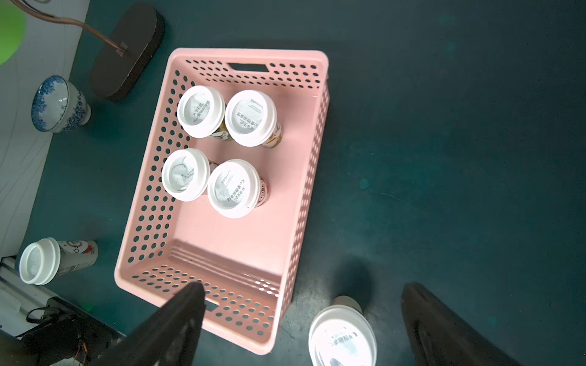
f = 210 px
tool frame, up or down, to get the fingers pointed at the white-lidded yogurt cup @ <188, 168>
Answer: Down
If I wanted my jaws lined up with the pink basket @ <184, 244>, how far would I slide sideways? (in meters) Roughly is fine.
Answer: Left 0.21 m
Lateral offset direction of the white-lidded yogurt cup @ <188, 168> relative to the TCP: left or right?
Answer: Left
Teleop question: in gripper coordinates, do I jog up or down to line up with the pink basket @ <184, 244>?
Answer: Down
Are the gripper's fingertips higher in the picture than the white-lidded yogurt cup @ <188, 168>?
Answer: No
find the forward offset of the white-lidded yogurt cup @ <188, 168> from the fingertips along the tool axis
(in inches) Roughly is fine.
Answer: About 8 in
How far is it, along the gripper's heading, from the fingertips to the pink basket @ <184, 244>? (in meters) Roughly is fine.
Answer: About 0.22 m
